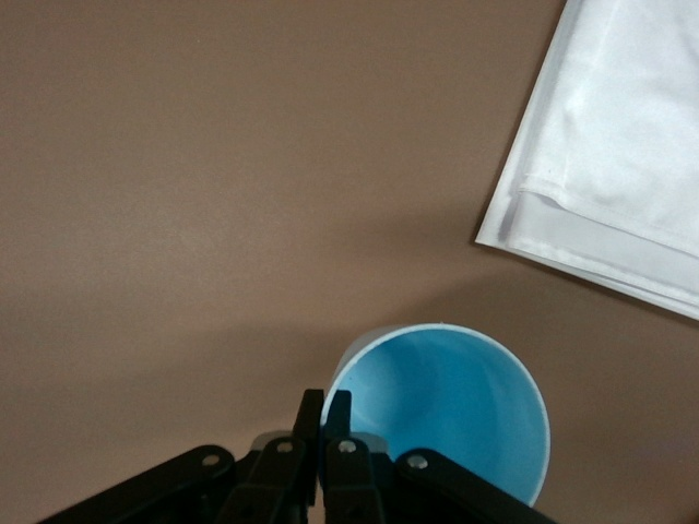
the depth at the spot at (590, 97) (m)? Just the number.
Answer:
0.281
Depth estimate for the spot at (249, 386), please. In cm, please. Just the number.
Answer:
29.3
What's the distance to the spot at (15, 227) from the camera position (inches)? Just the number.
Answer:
11.0
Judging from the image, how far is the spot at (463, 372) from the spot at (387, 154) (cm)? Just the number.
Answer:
15.7
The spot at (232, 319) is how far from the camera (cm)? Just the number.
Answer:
28.9
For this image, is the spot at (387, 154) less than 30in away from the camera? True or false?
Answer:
true
